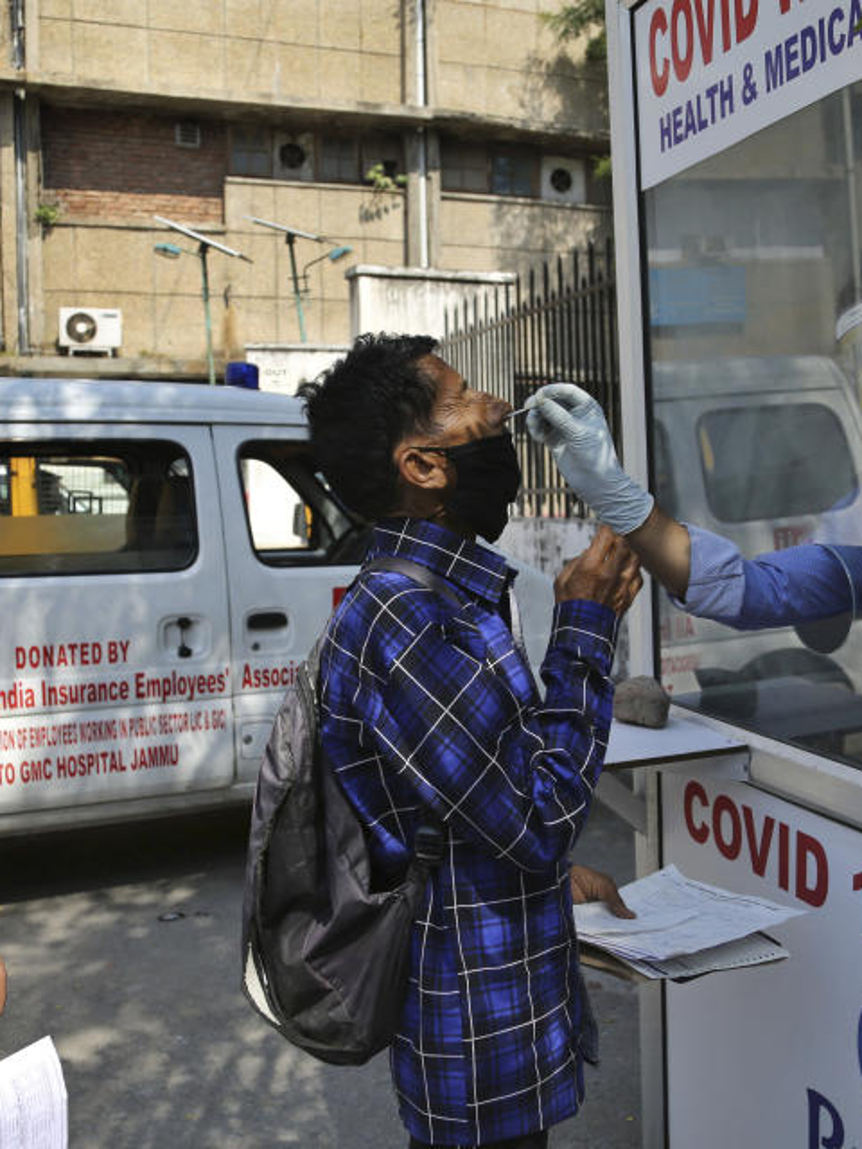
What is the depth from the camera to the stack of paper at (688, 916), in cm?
183.1
